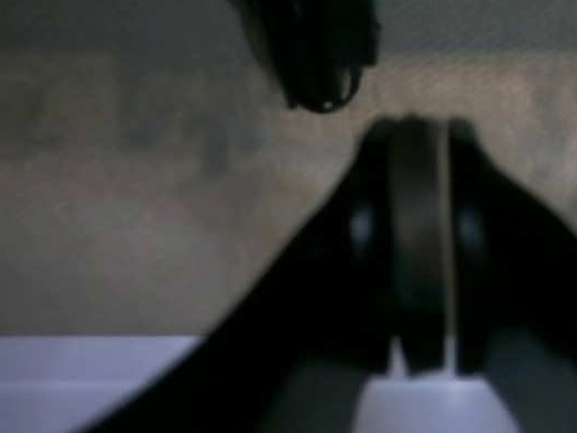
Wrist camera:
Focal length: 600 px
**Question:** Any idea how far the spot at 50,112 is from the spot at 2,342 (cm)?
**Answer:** ~61 cm.

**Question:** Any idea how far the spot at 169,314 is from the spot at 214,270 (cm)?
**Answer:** ~16 cm.

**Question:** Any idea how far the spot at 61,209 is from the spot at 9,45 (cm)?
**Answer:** ~25 cm.

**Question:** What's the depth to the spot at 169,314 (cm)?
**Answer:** ~106 cm.

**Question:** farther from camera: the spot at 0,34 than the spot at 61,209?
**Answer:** No.

